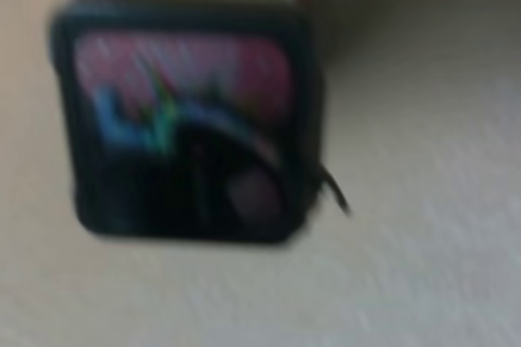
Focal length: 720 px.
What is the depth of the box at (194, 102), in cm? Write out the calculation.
Physical size ≈ 4.3 cm
Endpoints: (65, 124), (323, 82)
Size in the image = √((323 - 65)² + (124 - 82)²) = 261 px
Depth = focal length · physical size / size in the image = 720 · 4.3 / 261 = 11.9 cm
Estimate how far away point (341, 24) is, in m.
0.189
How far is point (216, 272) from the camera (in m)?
0.230
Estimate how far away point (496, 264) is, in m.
0.225
